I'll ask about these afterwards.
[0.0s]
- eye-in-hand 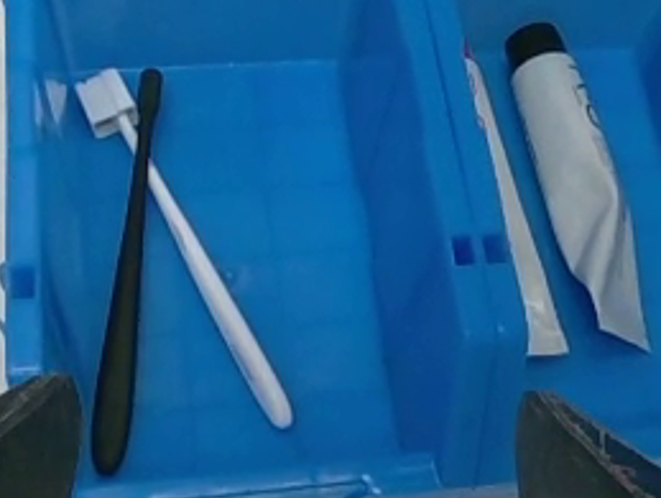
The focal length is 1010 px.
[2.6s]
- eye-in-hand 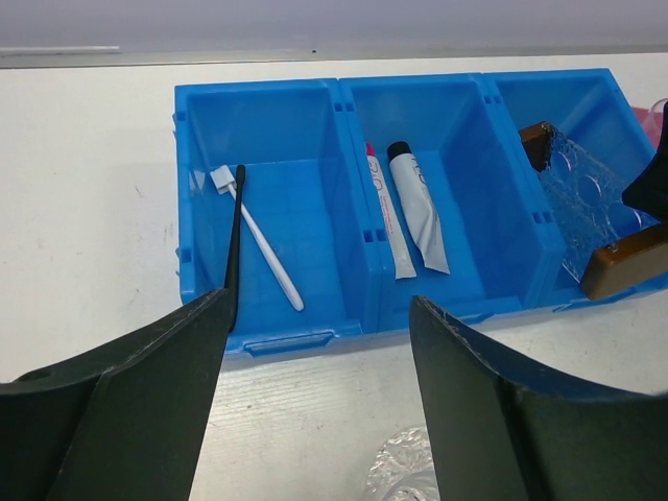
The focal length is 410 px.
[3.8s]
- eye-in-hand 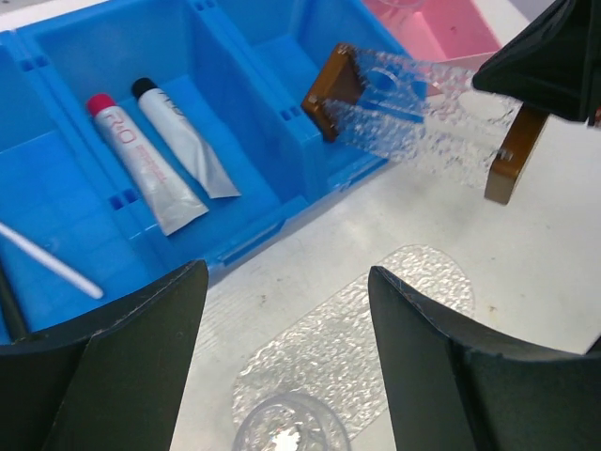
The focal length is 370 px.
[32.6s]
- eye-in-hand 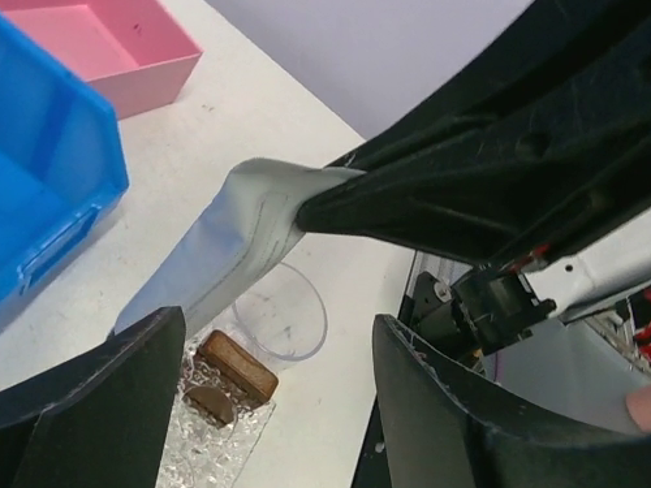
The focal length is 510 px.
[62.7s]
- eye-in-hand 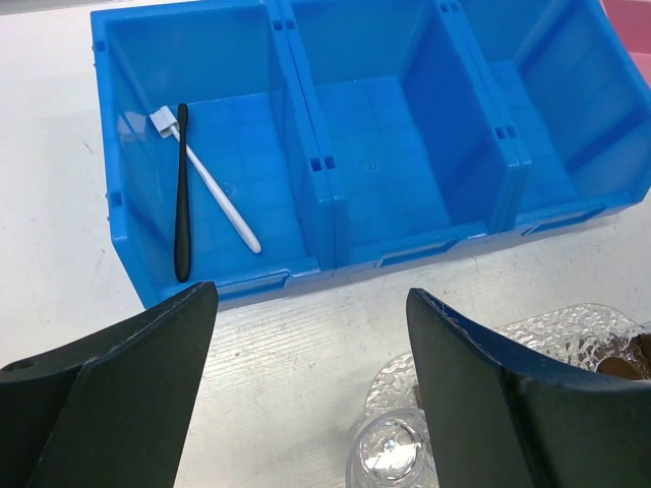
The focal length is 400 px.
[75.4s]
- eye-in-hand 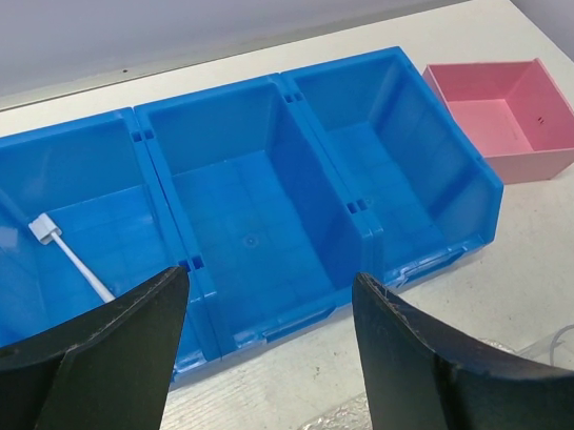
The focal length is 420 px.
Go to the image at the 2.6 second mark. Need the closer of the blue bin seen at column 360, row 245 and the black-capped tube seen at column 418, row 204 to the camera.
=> the blue bin
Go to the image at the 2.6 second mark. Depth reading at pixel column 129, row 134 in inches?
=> 18.6 inches
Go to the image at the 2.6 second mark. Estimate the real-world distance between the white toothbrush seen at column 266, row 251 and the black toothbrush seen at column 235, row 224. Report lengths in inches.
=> 1.7 inches
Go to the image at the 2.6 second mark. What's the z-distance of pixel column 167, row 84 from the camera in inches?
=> 20.1 inches
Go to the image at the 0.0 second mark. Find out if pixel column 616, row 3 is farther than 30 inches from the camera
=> no
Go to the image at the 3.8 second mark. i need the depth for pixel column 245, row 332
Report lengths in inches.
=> 13.9 inches
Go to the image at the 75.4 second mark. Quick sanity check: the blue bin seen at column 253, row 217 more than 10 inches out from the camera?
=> yes
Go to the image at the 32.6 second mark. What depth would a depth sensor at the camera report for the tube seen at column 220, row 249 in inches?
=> 6.8 inches
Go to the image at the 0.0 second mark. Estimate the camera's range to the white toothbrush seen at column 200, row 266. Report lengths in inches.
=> 16.4 inches
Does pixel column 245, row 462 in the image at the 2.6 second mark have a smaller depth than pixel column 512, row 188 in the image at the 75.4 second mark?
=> yes
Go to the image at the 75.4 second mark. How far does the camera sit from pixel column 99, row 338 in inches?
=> 3.2 inches
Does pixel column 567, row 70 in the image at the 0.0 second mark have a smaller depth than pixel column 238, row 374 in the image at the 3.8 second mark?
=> no
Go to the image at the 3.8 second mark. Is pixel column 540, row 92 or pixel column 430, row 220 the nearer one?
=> pixel column 540, row 92
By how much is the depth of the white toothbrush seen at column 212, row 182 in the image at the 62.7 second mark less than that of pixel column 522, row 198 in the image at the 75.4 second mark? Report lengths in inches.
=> 6.0 inches
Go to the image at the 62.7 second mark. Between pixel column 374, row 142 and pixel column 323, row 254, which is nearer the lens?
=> pixel column 323, row 254
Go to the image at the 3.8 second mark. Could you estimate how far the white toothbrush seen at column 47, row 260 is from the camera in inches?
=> 12.6 inches
